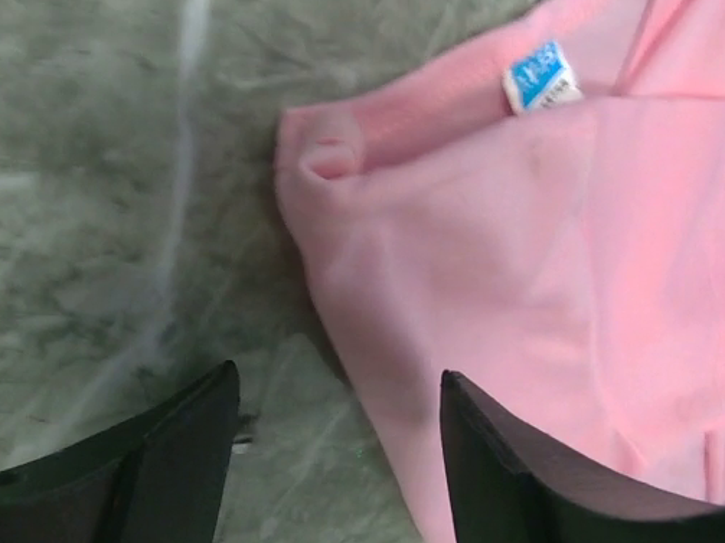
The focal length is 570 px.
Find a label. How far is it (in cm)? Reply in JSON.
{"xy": [539, 79], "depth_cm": 17.7}
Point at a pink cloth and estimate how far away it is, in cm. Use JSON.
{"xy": [581, 255], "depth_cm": 19.5}
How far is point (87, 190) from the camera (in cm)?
12.0
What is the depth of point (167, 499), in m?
0.097
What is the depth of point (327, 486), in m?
0.186
